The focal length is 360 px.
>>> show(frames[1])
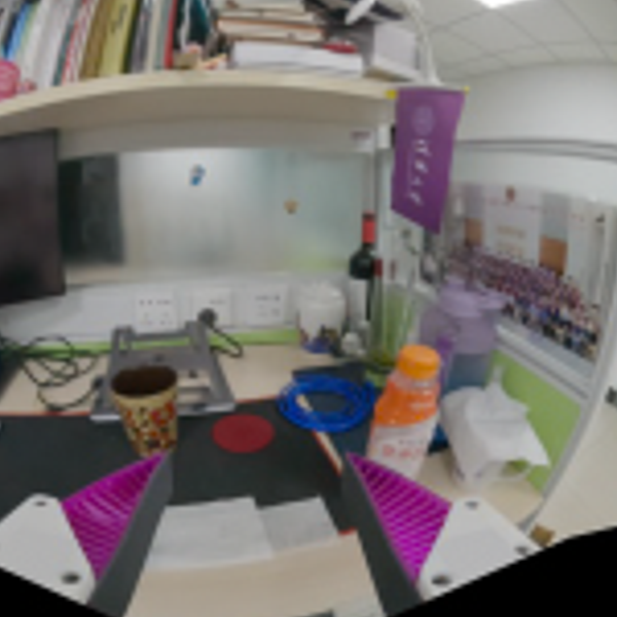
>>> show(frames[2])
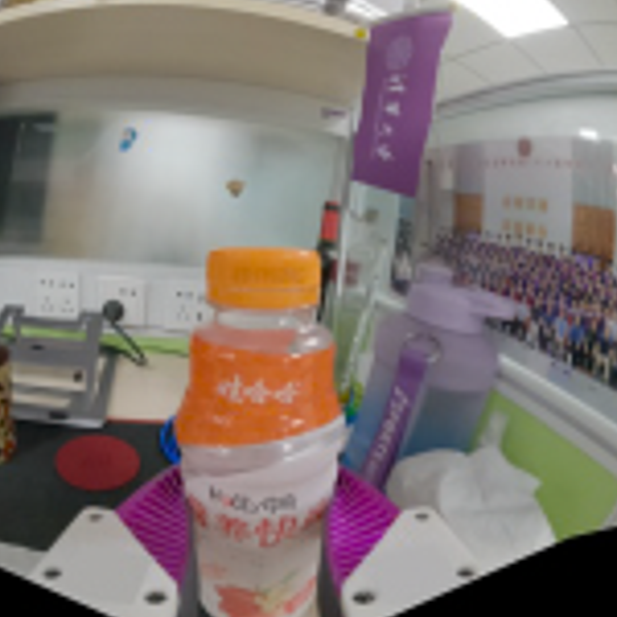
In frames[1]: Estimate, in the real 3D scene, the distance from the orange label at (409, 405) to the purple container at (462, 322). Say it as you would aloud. one hundred seventy-eight millimetres
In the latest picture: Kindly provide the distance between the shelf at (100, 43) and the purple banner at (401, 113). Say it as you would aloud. three hundred ninety-six millimetres
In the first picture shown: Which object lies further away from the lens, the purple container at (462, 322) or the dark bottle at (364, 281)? the dark bottle
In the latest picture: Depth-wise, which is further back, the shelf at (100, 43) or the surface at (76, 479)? the shelf at (100, 43)
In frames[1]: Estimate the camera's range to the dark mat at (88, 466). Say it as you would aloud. three hundred eighty-one millimetres
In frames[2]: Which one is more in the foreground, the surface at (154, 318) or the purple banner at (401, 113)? the purple banner at (401, 113)
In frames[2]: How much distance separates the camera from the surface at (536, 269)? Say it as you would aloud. two hundred sixty-five millimetres
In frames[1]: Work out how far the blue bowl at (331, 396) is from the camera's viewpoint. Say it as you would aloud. six hundred sixteen millimetres
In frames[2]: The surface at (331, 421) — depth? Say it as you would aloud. one hundred three millimetres
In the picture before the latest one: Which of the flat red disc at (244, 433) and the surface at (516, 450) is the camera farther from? the flat red disc at (244, 433)
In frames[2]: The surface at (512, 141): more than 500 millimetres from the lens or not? no
